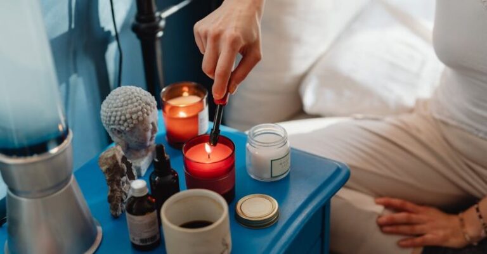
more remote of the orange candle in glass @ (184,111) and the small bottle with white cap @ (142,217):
The orange candle in glass
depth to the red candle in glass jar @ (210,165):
1118 millimeters
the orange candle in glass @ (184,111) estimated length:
102 millimeters
